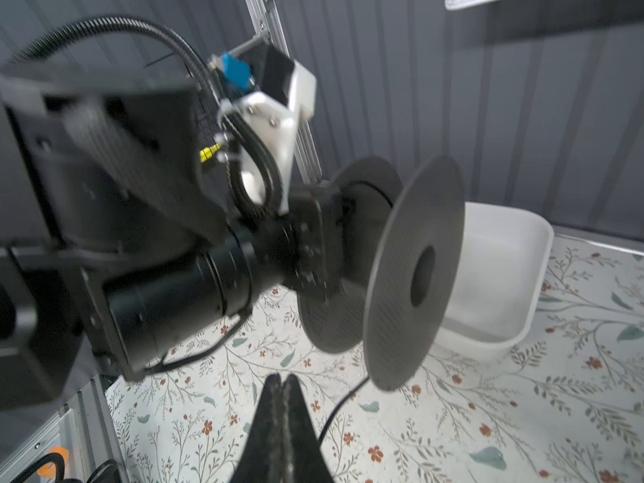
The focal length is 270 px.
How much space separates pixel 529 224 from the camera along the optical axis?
18.53 inches

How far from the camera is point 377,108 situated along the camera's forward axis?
0.605 m

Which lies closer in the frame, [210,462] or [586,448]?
[586,448]

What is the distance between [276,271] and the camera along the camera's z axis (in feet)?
0.545

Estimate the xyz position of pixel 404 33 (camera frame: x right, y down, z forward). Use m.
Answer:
(0.137, -0.335, 0.483)

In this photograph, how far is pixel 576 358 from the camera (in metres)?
0.386

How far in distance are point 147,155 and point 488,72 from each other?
1.758 feet

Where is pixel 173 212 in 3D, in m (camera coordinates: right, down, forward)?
(-0.054, -0.010, 0.090)

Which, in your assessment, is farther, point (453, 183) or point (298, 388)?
point (453, 183)

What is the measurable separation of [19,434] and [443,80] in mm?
1005

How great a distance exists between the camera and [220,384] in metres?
0.459

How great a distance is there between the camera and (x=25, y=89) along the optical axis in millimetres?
59

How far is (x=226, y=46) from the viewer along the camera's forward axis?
0.560 meters

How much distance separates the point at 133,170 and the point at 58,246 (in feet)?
0.144

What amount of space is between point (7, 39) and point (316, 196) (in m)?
0.532

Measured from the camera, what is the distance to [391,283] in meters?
0.210

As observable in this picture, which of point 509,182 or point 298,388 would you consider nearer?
point 298,388
